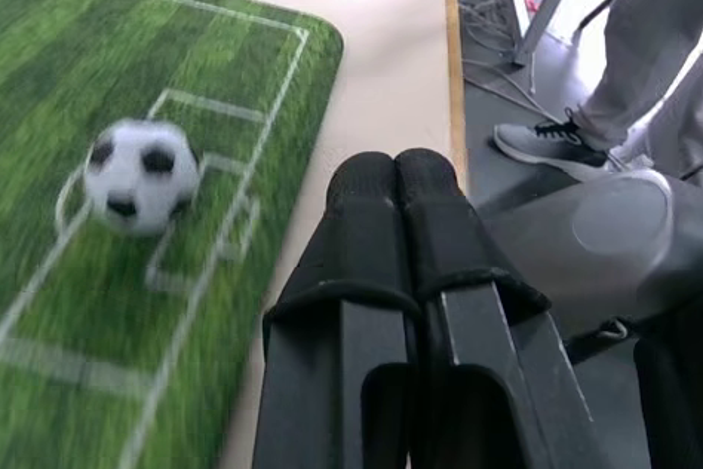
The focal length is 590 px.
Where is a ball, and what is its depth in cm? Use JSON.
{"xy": [143, 174], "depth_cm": 12.1}
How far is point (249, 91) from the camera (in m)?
0.173
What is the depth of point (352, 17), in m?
0.216
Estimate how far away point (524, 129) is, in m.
1.454
